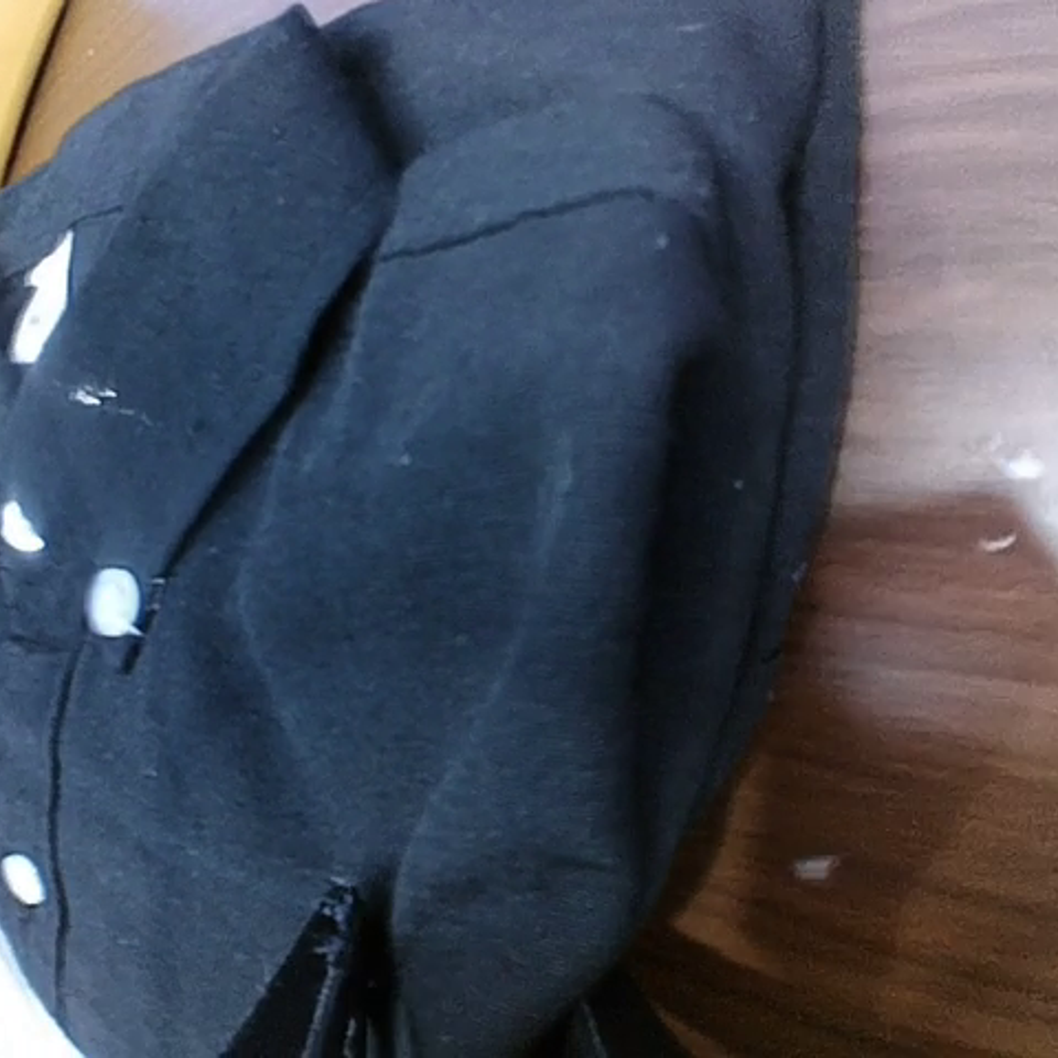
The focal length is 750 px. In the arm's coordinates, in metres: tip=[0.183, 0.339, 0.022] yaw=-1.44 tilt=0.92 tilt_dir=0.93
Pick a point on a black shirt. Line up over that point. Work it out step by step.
Black shirt: at (450, 574)
Where the gripper would land: (450, 925)
Gap right in the picture ≈ 0.011 m
Gap up in the picture ≈ 0.047 m
Picture right, in the arm's axes = (cos(yaw), sin(yaw)) = (cos(-1.44), sin(-1.44)) = (0.130, -0.991)
Picture up, in the arm's axes = (-sin(yaw), cos(yaw)) = (0.991, 0.130)
Move = gap right * picture right + gap up * picture up = 0.011 * (0.130, -0.991) + 0.047 * (0.991, 0.130) = (0.048, -0.005) m
Goal = tip + move = (0.183, 0.339) + (0.048, -0.005) = (0.231, 0.334) m
Length of the move = sqrt(0.048^2 + (-0.005)^2) = 0.048 m
Lined up already (within 0.02 m)? 0.048 >= 0.02, so no
